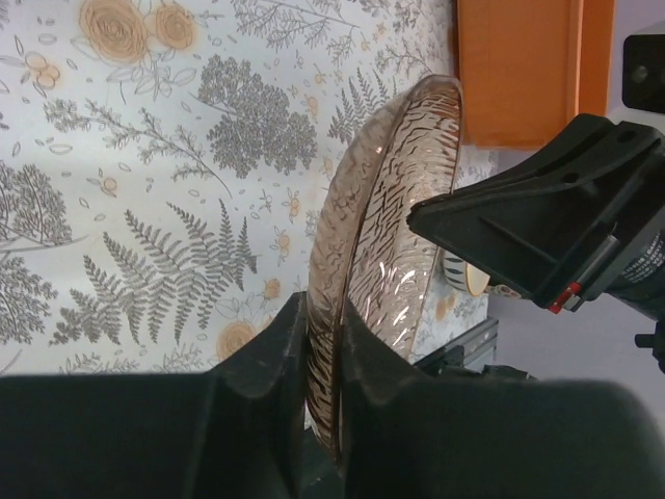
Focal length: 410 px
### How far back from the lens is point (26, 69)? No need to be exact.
21 cm.

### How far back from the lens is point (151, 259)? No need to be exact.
27 cm.

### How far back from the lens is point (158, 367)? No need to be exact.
29 cm.

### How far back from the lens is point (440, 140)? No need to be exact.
21 cm.

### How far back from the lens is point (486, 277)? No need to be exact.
64 cm.

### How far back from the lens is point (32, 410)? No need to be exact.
3 cm.

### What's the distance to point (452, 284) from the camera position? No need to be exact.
That's 63 cm.

